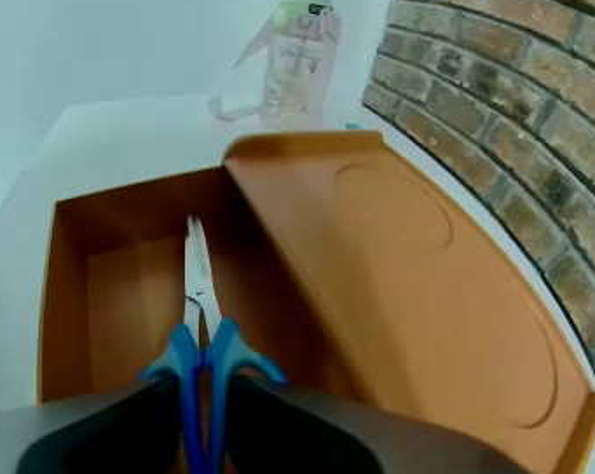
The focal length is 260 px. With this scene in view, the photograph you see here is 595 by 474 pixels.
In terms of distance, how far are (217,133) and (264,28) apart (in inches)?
6.16

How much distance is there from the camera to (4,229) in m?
0.137

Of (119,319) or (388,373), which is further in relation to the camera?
(119,319)

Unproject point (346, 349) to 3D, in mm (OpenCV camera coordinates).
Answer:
(20, 41, 97)

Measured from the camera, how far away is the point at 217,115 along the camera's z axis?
0.366m

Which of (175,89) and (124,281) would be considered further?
(175,89)

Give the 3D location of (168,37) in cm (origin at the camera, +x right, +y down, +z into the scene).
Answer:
(-20.2, -36.4, 36.5)

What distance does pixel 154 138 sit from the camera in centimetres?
29.0

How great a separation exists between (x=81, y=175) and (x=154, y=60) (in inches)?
12.23

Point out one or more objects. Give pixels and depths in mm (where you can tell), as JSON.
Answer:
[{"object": "box", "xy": [110, 305], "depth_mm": 134}, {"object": "scissors", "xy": [203, 385]}]

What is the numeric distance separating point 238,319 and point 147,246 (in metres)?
0.089

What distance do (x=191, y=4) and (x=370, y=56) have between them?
0.371 metres

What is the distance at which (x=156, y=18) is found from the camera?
0.336m

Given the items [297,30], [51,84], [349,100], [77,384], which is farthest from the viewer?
[349,100]

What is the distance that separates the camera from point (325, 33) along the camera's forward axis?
28.6 cm

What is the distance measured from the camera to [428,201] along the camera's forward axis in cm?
18.2

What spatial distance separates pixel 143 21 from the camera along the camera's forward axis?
0.330m

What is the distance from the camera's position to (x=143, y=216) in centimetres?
15.9
